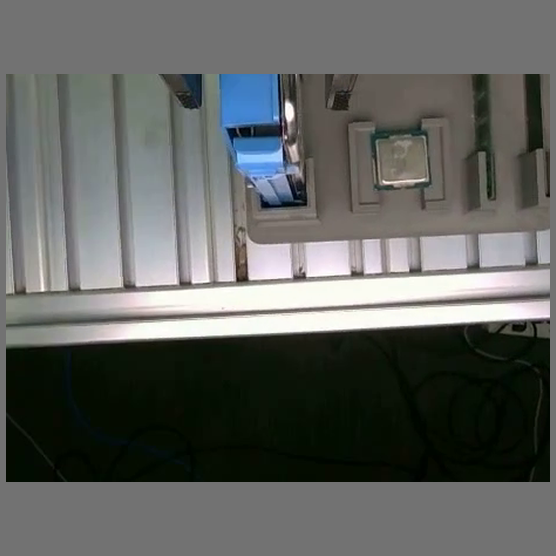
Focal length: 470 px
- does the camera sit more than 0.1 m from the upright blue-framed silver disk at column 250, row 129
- Yes
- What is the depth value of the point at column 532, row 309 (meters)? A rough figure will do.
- Roughly 0.31 m from the viewpoint.
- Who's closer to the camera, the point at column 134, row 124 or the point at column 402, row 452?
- the point at column 134, row 124
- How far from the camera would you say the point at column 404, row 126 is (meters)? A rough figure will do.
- Roughly 0.30 m.
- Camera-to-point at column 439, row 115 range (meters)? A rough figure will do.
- Looks like 0.30 m.
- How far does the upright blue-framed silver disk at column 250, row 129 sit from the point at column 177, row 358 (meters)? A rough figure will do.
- Just about 1.08 m.
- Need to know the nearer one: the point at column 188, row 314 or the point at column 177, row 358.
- That's the point at column 188, row 314.
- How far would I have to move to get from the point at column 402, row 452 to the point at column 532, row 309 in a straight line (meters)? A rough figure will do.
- Around 0.94 m.
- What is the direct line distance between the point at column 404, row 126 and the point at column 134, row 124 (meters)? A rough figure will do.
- Close to 0.19 m.
